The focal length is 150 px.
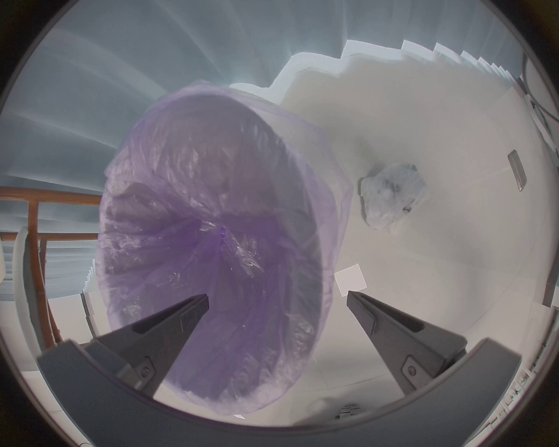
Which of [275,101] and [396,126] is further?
[275,101]

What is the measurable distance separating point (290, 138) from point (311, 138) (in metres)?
0.05

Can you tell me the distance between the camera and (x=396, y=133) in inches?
9.55

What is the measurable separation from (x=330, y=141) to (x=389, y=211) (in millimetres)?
183

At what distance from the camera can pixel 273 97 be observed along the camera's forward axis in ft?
1.08

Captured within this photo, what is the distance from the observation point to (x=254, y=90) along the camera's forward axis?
341 mm

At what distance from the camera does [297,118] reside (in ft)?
1.01

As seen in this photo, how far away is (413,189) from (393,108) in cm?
24.8

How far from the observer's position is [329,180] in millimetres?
281

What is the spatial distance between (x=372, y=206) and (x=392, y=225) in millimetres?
45

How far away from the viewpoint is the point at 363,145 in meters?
0.27

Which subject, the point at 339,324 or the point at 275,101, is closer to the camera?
the point at 339,324

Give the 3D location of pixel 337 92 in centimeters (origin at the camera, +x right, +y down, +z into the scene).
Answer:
(14.3, -31.9, 28.4)

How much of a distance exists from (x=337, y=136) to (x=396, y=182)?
161mm

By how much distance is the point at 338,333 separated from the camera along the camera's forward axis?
0.22 metres

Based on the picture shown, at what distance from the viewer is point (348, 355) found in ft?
0.69

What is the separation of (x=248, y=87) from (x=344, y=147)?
33.0cm

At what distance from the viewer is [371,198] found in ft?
0.75

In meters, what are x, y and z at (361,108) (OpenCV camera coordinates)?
(0.186, -0.261, 0.267)

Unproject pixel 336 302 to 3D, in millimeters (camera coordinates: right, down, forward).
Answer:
(98, 134, 233)

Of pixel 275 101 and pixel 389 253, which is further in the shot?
pixel 275 101
